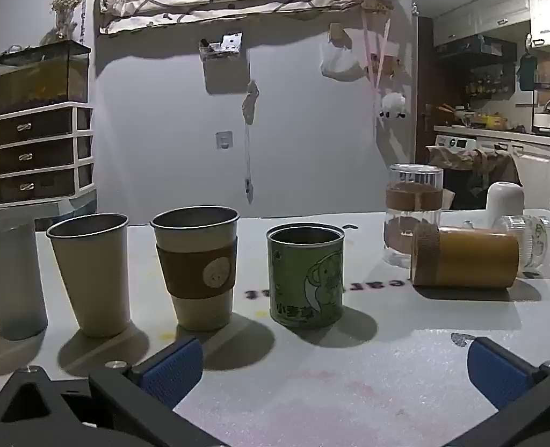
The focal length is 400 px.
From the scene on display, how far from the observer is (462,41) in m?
2.52

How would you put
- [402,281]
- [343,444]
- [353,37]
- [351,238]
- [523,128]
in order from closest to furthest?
[343,444] < [402,281] < [351,238] < [353,37] < [523,128]

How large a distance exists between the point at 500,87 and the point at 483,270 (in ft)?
9.50

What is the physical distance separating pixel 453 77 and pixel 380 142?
2312 millimetres

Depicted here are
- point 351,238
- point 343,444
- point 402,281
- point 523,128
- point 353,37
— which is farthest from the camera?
point 523,128

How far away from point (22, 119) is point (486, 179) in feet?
4.93

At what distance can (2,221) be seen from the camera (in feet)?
1.08

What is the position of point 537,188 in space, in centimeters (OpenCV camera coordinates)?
(138.1, -21.0, 180.8)

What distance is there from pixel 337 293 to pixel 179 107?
1004 mm

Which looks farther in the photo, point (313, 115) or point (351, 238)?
point (313, 115)

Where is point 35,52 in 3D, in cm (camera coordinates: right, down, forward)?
(-72.6, -50.7, 95.9)

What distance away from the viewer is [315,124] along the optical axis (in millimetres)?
1230

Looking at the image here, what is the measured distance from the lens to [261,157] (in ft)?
4.09

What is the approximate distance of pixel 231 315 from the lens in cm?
37.0

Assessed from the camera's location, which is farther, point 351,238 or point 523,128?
point 523,128

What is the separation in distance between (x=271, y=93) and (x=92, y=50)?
60.6 centimetres

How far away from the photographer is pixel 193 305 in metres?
0.33

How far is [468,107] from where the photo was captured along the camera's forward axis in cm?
304.7

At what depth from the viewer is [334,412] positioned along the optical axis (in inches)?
9.09

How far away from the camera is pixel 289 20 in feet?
3.75

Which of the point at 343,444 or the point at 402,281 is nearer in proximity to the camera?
the point at 343,444

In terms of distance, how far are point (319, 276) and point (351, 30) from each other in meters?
1.07

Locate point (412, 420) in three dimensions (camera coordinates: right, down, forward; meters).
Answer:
(0.082, 0.121, 0.215)
